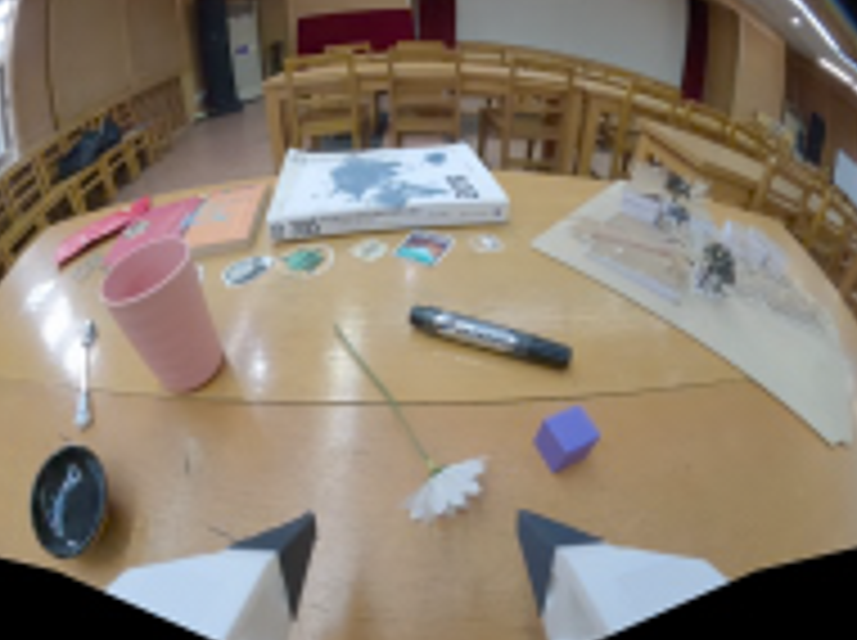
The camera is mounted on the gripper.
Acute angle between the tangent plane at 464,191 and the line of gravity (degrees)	87 degrees
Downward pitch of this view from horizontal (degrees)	43 degrees
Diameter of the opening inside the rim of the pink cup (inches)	2.9 in
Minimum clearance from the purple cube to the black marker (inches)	2.1 in
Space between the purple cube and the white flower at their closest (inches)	1.7 in
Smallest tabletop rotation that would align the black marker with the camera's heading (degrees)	70 degrees
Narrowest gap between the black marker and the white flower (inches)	4.0 in
